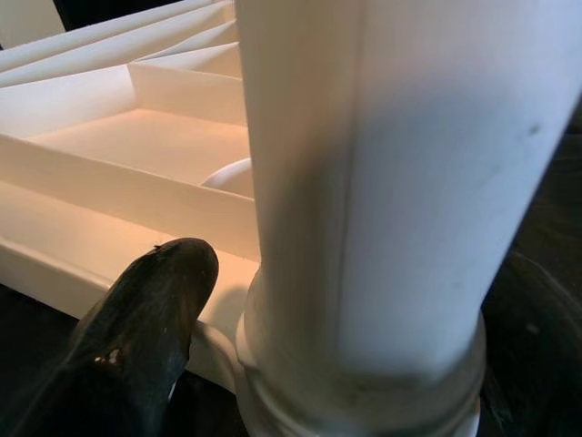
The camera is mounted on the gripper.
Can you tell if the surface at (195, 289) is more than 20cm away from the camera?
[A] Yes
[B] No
[B] No
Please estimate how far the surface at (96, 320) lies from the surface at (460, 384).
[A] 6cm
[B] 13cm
[A] 6cm
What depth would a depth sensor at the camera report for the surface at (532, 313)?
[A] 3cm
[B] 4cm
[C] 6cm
[C] 6cm
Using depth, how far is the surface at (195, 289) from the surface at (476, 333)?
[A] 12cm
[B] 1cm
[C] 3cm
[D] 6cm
[D] 6cm
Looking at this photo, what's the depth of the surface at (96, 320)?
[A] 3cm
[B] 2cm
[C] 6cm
[C] 6cm
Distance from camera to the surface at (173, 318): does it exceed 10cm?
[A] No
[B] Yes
[A] No
